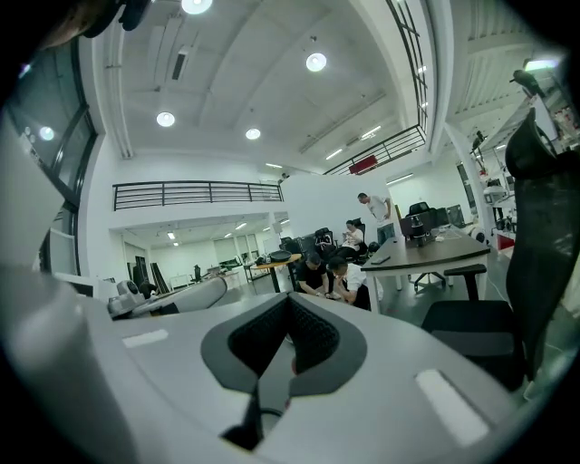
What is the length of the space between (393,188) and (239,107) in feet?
22.001

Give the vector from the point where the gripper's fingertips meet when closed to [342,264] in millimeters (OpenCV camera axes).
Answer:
(577, 350, 1333)

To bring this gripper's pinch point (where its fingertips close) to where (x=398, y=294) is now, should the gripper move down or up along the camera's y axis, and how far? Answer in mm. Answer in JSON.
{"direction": "down", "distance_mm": 821}

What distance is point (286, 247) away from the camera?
11.268 ft

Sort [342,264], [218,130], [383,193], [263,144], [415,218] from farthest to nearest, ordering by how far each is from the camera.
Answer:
[263,144], [218,130], [383,193], [342,264], [415,218]

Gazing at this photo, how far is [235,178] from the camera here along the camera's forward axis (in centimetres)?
532.4

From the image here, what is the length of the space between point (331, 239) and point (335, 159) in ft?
22.610

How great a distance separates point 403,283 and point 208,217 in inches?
195.86

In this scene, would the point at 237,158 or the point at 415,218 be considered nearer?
the point at 415,218

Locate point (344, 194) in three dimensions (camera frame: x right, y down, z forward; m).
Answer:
(1.662, -1.032, 3.985)

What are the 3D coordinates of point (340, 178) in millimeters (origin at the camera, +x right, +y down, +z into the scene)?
(1559, -1572, 4034)

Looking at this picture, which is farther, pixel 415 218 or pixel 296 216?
pixel 296 216

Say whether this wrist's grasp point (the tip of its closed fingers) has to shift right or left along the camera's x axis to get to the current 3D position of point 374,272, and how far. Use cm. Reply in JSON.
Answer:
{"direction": "right", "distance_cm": 56.7}

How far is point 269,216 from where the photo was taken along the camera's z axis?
17.663ft

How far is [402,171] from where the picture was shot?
3590 mm

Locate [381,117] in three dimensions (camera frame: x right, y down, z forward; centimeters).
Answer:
(464.8, -564.3, 505.6)

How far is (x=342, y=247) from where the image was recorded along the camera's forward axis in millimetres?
2948

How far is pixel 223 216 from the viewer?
13.927 ft

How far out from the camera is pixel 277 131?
568.6cm

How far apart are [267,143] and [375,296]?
7.425 meters

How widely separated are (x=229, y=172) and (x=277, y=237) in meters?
3.385

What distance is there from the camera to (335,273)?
1.461 meters

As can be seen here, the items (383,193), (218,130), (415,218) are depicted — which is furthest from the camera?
(218,130)

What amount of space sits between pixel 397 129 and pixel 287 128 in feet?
19.971

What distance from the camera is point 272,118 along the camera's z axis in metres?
4.813

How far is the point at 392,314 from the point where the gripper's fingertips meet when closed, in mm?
1735

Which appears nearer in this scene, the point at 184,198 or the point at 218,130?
the point at 184,198
